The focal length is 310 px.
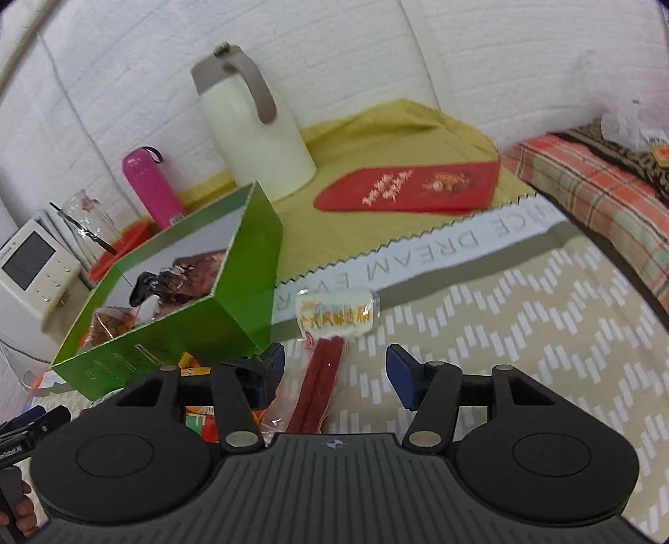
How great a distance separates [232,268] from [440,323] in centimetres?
15.0

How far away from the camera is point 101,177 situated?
53.8 cm

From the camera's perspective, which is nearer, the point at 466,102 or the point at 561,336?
the point at 561,336

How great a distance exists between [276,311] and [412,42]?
1.634ft

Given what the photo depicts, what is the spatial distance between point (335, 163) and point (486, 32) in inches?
15.42

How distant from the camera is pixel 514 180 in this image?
0.265m

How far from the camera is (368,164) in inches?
17.11

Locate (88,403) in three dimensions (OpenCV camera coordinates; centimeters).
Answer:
(-31.4, 16.6, 27.4)

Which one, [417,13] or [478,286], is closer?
[478,286]

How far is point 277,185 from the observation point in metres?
0.461

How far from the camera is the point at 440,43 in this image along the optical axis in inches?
16.54

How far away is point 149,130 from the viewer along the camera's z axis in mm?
494

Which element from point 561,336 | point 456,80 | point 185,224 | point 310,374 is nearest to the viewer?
point 561,336

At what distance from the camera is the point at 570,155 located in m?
0.386

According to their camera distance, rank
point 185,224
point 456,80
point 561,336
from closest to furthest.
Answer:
point 561,336, point 185,224, point 456,80

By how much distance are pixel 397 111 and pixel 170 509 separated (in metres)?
0.560

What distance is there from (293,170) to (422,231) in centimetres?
26.8

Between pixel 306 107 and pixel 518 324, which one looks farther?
pixel 306 107

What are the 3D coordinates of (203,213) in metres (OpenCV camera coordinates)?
(-0.169, -0.075, 0.369)

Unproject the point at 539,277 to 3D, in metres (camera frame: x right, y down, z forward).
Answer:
(0.136, 0.004, 0.177)

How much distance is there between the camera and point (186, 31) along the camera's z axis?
38.4 cm

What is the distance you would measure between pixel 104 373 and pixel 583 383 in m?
0.378

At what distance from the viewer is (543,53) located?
1.319 ft
